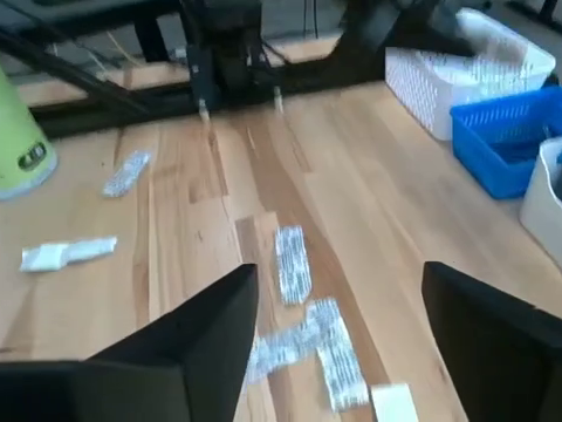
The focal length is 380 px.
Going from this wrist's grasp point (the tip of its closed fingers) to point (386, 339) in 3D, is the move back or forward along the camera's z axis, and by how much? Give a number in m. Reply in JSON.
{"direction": "forward", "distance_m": 0.194}

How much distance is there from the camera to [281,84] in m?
0.556

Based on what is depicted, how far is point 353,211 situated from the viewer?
15.82 inches

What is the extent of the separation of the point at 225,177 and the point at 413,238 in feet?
0.742

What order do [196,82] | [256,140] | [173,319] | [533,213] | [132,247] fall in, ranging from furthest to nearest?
[196,82], [256,140], [132,247], [533,213], [173,319]

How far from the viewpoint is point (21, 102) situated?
44.2cm

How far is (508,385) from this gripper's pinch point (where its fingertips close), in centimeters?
5.0

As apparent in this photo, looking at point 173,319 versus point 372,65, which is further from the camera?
point 372,65

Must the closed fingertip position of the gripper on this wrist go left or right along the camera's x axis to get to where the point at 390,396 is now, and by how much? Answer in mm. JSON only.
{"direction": "right", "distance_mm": 61}

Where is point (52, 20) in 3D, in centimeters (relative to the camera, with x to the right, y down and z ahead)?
(-40.7, -34.0, 70.4)

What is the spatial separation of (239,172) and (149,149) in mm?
135

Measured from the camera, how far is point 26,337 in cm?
33.6

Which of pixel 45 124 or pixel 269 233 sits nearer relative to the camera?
pixel 269 233

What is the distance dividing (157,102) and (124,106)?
43 mm

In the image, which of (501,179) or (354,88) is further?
(354,88)

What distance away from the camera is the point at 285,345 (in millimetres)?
307

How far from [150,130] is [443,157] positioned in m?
0.389

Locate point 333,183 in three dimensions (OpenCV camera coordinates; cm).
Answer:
(6.0, -3.2, 43.4)

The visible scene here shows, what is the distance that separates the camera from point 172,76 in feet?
2.059

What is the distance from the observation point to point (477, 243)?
35.7 cm

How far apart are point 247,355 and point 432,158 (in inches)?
16.33

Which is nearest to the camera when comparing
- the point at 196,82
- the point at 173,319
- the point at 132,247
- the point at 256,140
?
the point at 173,319

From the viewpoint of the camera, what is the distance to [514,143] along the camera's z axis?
450 millimetres

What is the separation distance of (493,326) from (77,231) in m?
0.430

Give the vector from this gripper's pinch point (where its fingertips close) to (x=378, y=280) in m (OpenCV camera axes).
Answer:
(0.070, 0.045, 0.232)

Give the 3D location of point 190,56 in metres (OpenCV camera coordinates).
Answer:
(-0.135, -0.231, 0.580)

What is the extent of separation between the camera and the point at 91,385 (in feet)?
0.125
